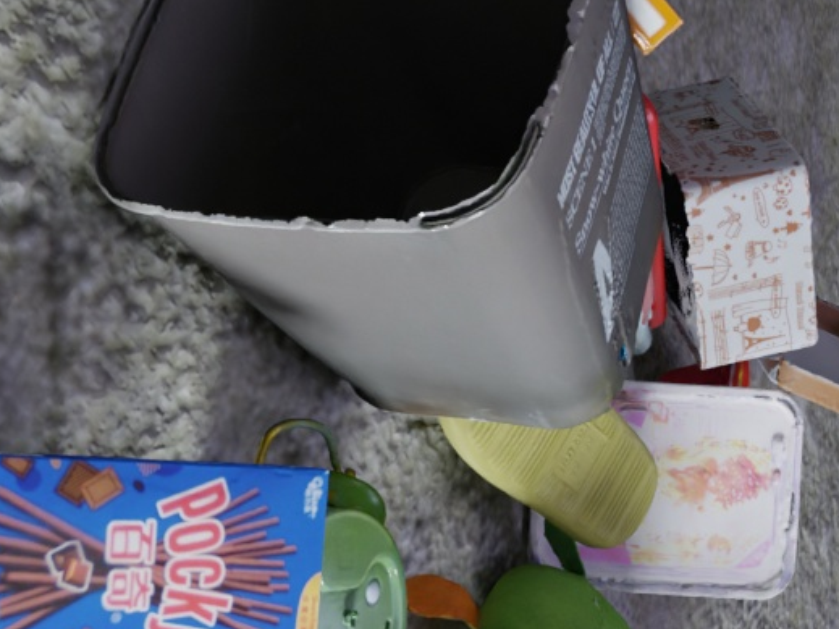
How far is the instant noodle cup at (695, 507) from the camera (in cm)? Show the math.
Endpoints: (581, 547), (798, 545)
True size: about 14.3 cm
Size in the image = sqrt((798 - 581)^2 + (547 - 545)^2) = 217 px
Focal length: about 1480 px
Depth = focal length * true size / size in the image = 1480 * 14.3 / 217 = 97.5 cm
